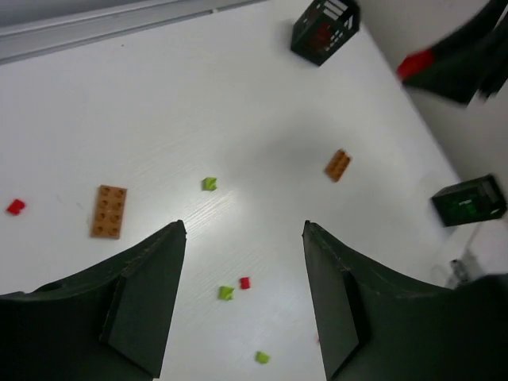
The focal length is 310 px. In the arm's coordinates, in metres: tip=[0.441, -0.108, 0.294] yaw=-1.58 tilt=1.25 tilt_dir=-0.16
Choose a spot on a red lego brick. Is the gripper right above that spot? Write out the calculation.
Red lego brick: pixel (17, 205)
Going straight down, the gripper lands at: (157, 275)
Gap right in the image ≈ -0.159 m
Gap up in the image ≈ 0.069 m
Image right, in the arm's axes = (cos(yaw), sin(yaw)) = (cos(-1.58), sin(-1.58)) = (-0.009, -1.000)
Image up, in the arm's axes = (-sin(yaw), cos(yaw)) = (1.000, -0.009)
Move = gap right · image right + gap up · image up = -0.159 · (-0.009, -1.000) + 0.069 · (1.000, -0.009) = (0.070, 0.158) m
Goal = tip + move = (0.441, -0.108) + (0.070, 0.158) = (0.511, 0.050) m
Length of the move = √(0.070² + 0.158²) = 0.173 m
Lined up (within 0.02 m)? 0.173 ≥ 0.02, so no
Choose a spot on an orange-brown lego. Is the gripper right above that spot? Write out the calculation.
Orange-brown lego: pixel (108, 217)
Going straight down, the gripper lands at: (157, 275)
Gap right in the image ≈ -0.067 m
Gap up in the image ≈ 0.065 m
Image right, in the arm's axes = (cos(yaw), sin(yaw)) = (cos(-1.58), sin(-1.58)) = (-0.009, -1.000)
Image up, in the arm's axes = (-sin(yaw), cos(yaw)) = (1.000, -0.009)
Move = gap right · image right + gap up · image up = -0.067 · (-0.009, -1.000) + 0.065 · (1.000, -0.009) = (0.066, 0.066) m
Goal = tip + move = (0.441, -0.108) + (0.066, 0.066) = (0.507, -0.042) m
Length of the move = √(0.066² + 0.066²) = 0.093 m
Lined up (within 0.02 m)? 0.093 ≥ 0.02, so no
